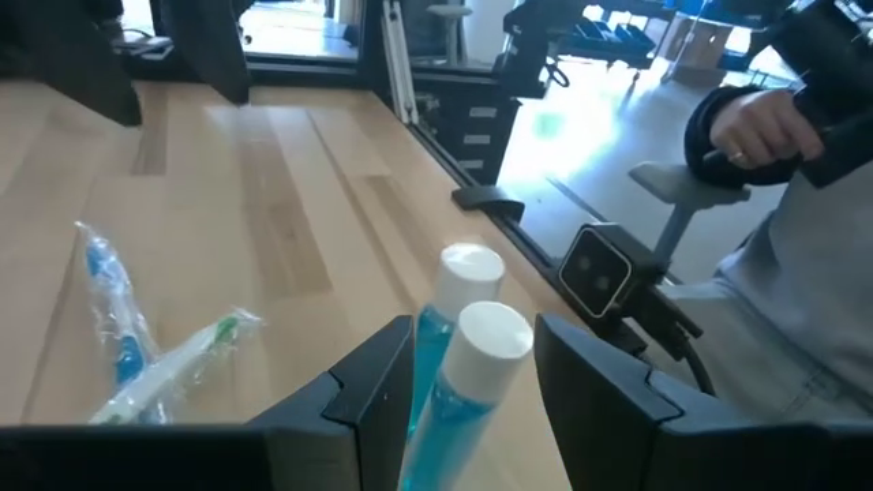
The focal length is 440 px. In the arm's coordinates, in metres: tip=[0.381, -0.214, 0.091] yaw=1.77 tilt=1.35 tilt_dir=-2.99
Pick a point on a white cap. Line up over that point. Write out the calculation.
White cap: pixel (493, 338)
Going straight down, the gripper lands at: (457, 401)
Offset right in the image ≈ 0.008 m
Offset up in the image ≈ 0.009 m
Image right, in the arm's axes = (cos(yaw), sin(yaw)) = (cos(1.77), sin(1.77)) = (-0.198, 0.980)
Image up, in the arm's axes = (-sin(yaw), cos(yaw)) = (-0.980, -0.198)
Move = offset right × image right + offset up × image up = 0.008 × (-0.198, 0.980) + 0.009 × (-0.980, -0.198) = (-0.010, 0.006) m
Goal = tip + move = (0.381, -0.214) + (-0.010, 0.006) = (0.371, -0.208) m
Length of the move = √((-0.010)² + 0.006²) = 0.012 m
Lined up before moving (within 0.02 m)? 0.012 < 0.02, so yes
